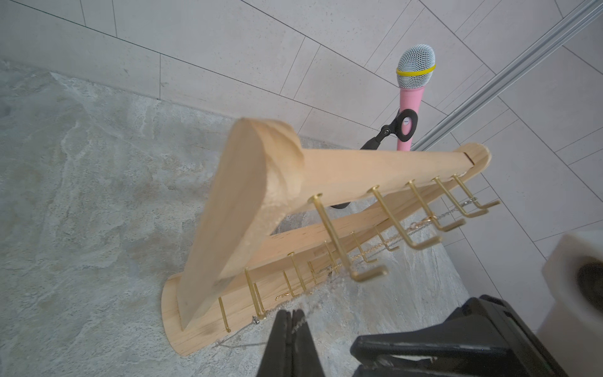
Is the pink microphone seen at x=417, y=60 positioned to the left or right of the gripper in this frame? right
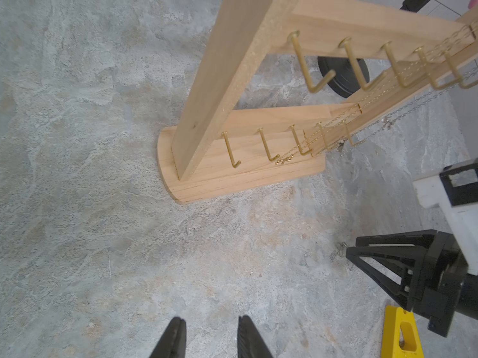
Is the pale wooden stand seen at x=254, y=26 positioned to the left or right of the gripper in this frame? right
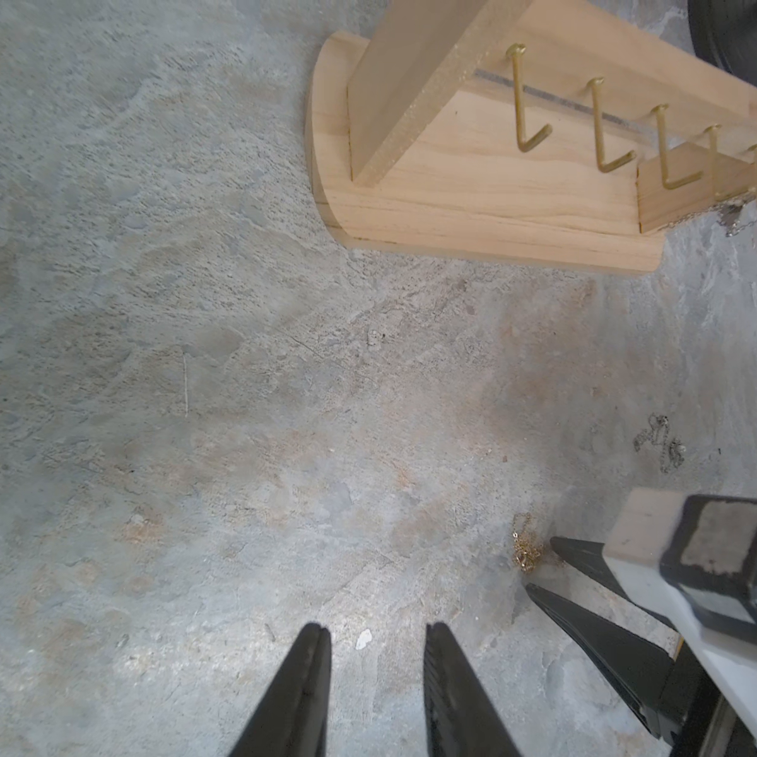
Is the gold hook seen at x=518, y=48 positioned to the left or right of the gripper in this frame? right
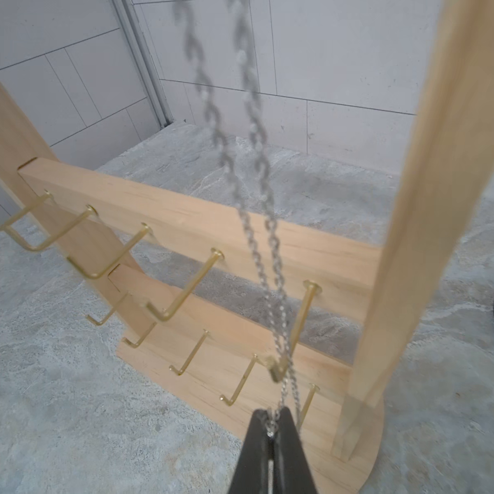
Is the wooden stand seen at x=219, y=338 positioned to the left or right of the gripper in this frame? left
